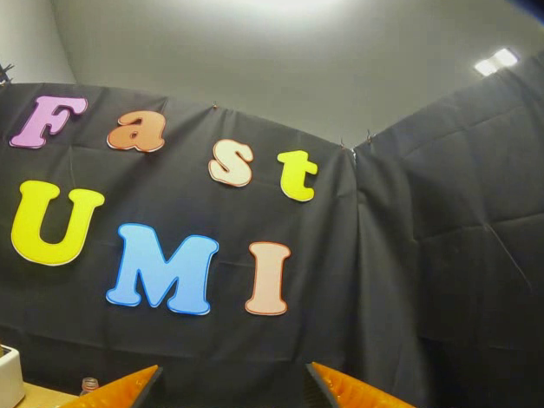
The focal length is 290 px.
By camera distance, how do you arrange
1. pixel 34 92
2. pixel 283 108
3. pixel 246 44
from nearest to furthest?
pixel 34 92
pixel 246 44
pixel 283 108

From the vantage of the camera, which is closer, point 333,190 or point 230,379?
point 230,379

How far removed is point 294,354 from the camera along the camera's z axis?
902mm

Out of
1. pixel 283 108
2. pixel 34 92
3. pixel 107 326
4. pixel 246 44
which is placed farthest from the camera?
pixel 283 108

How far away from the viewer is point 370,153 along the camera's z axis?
4.952 ft

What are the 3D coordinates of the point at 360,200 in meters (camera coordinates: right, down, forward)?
(0.450, -0.035, 1.376)

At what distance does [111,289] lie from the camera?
0.756 metres

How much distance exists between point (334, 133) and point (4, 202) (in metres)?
2.794

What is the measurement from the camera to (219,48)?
219.3 cm

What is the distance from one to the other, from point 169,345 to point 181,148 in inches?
33.72

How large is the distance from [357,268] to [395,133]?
0.875 m

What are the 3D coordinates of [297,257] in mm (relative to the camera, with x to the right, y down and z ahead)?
(103, 238, 1096)

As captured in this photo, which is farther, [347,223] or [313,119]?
[313,119]

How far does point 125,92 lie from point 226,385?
4.734 feet

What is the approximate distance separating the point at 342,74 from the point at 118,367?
109.95 inches

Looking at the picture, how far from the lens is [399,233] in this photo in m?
1.102

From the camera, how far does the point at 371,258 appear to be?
1.108 meters

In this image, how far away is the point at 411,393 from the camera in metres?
0.649

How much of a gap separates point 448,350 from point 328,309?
0.518 m

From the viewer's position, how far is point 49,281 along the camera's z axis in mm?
660

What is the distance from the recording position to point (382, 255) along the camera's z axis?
110.1 centimetres

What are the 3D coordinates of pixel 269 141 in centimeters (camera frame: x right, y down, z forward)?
(-0.6, -34.1, 132.3)

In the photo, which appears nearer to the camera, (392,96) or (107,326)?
(107,326)
